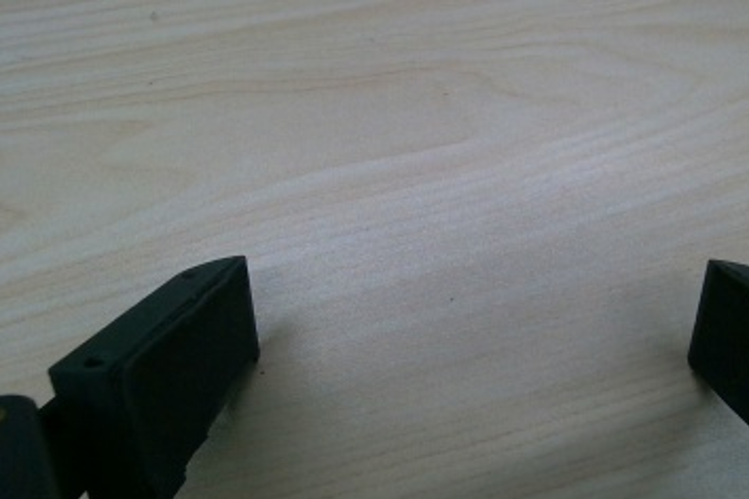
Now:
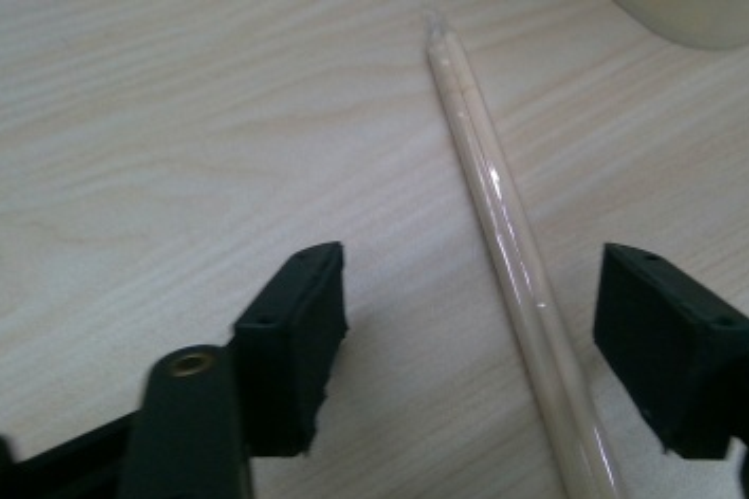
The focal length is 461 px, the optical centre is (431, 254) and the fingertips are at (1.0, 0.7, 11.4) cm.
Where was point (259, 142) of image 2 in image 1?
[670, 43]
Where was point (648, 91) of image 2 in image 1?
out of view
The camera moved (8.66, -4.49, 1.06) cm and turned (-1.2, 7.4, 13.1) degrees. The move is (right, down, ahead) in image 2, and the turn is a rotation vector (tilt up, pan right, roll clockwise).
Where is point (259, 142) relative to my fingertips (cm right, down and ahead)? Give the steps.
Match in image 1: (670, 43)
Lens distortion: small
With the camera's turn undone = (670, 43) rotated by (1.2, -7.4, -13.1) degrees = (550, 2)
Parallax in x = 550 - 259 = 291 px
Pixels from centre = 550 - 431 = 119 px
Depth = (focal length * move right - pixels from centre * move ahead) / parallax = (461 * 8.66 - 119 * 1.06) / 291 = (3992.26 - 126.14) / 291 = 3866.12 / 291 = 13.3 cm
Right of the camera = (x - centre x) * depth / focal length = (259 - 431) * 13.3 / 461 = -5.0 cm
Down from the camera = (y - centre y) * depth / focal length = (142 - 254) * 13.3 / 461 = -3.2 cm
From the fingertips = (right, down, depth) - fingertips = (-5.0, -3.2, 13.3) - (1.0, 0.7, 11.4) = (-6.0, -3.9, 1.9) cm
Would closing now pinch that exact spot? no
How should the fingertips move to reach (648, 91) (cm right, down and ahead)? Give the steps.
Match in image 1: out of view, so can't triangulate
Depth ~ 14.6 cm
Right of the camera = (x - centre x) * depth / focal length = (648 - 431) * 14.6 / 461 = 6.9 cm
Down from the camera = (y - centre y) * depth / focal length = (91 - 254) * 14.6 / 461 = -5.2 cm
From the fingertips = (right, down, depth) - fingertips = (6.9, -5.2, 14.6) - (1.0, 0.7, 11.4) = (5.9, -5.9, 3.2) cm
Would closing now pinch that exact spot? no
